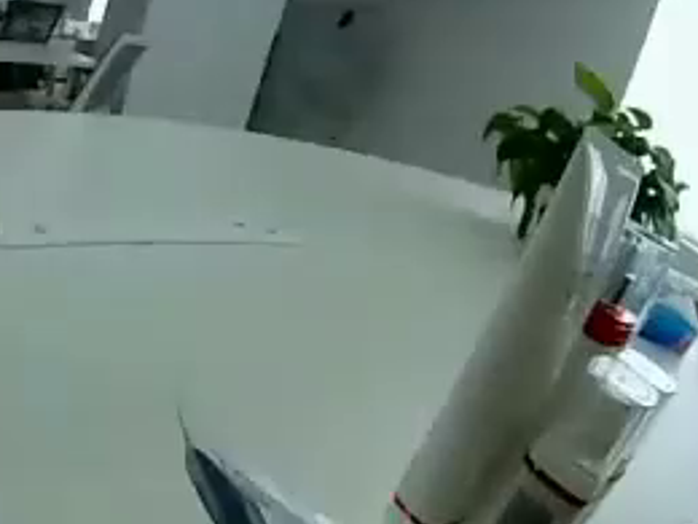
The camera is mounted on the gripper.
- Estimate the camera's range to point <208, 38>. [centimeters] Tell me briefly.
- Point <208, 38> appears at a camera distance of 273.7 centimeters.
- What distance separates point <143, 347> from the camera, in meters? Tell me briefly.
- Relative to the camera, point <143, 347> sits at a depth of 0.307 meters.
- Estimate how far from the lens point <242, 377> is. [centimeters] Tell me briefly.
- Looking through the camera, point <242, 377> is about 31.3 centimeters away.
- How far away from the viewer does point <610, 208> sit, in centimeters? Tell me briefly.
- The depth of point <610, 208> is 17.3 centimeters.
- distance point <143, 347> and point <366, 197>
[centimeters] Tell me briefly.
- Between point <143, 347> and point <366, 197>, the distance is 61.3 centimeters.
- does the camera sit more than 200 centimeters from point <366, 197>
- no
